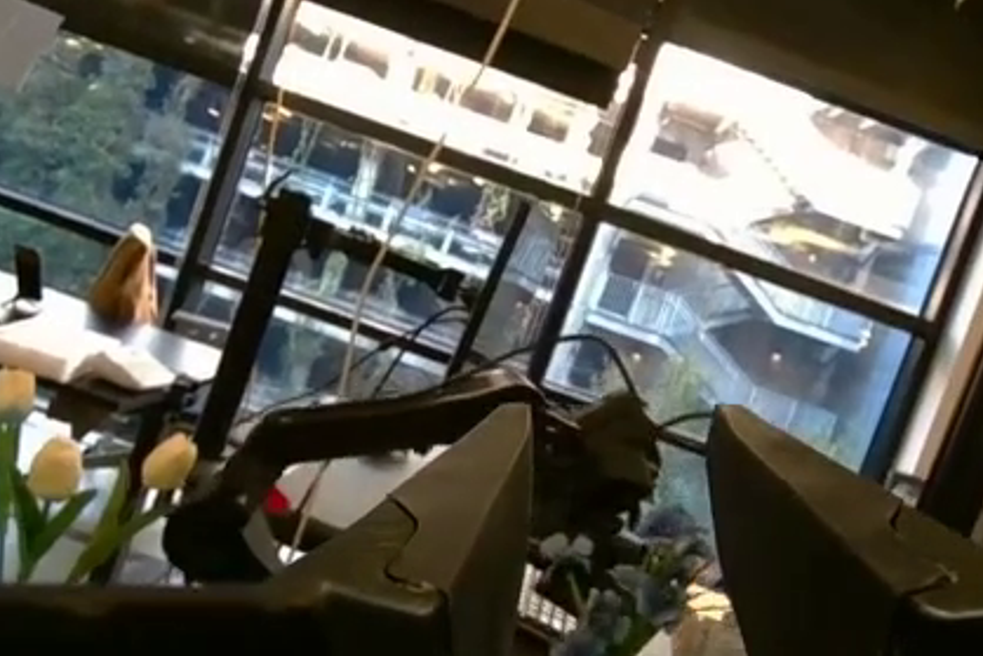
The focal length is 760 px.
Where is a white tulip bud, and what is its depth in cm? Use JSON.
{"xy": [57, 466], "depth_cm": 51.8}
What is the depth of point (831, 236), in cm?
357.0
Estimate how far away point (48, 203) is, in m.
3.391
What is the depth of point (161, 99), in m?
3.387
